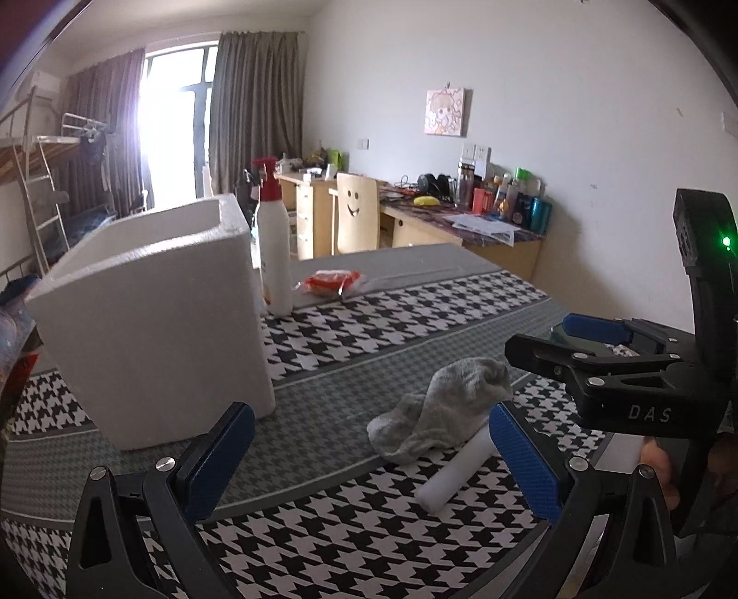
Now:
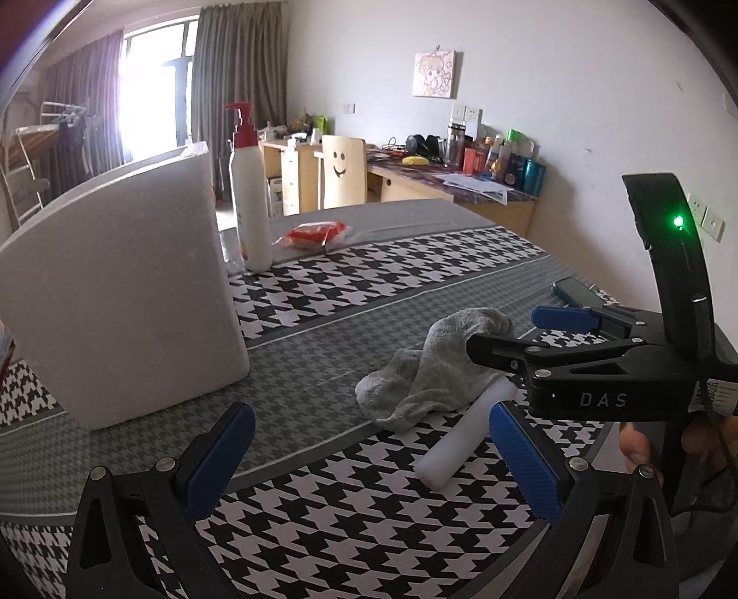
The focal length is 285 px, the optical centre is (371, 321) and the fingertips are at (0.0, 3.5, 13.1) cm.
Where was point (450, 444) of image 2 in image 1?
[446, 476]
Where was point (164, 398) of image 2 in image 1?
[197, 426]
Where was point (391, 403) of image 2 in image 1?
[397, 441]
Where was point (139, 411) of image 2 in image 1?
[172, 436]
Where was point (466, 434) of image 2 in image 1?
[460, 467]
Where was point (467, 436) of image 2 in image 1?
[461, 469]
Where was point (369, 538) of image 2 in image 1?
[374, 551]
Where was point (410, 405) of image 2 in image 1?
[413, 442]
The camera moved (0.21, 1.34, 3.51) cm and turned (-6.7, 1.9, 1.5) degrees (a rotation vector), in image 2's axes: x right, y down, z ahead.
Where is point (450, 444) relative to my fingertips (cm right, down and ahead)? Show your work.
Match in image 1: (446, 476)
Lens distortion: too large to triangulate
Estimated depth ≈ 15.9 cm
Right of the camera ≈ 4.9 cm
Down from the camera ≈ 7.6 cm
From the fingertips = (right, down, depth) - fingertips = (4.9, 7.6, 15.9) - (0.0, 3.5, 13.1) = (4.9, 4.1, 2.8) cm
Between the fingers? no
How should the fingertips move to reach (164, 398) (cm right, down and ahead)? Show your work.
Match in image 1: (197, 426)
Lens distortion: too large to triangulate
Estimated depth ≈ 16.0 cm
Right of the camera ≈ -14.9 cm
Down from the camera ≈ 5.5 cm
From the fingertips = (right, down, depth) - fingertips = (-14.9, 5.5, 16.0) - (0.0, 3.5, 13.1) = (-14.9, 2.0, 2.9) cm
Between the fingers? no
